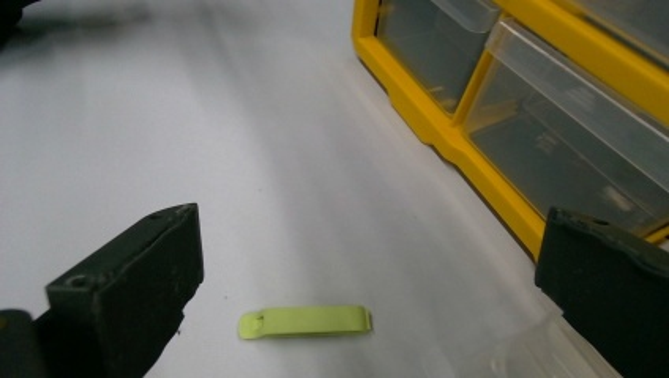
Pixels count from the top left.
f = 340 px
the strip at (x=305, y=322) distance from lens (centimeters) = 17
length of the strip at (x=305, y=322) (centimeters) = 7
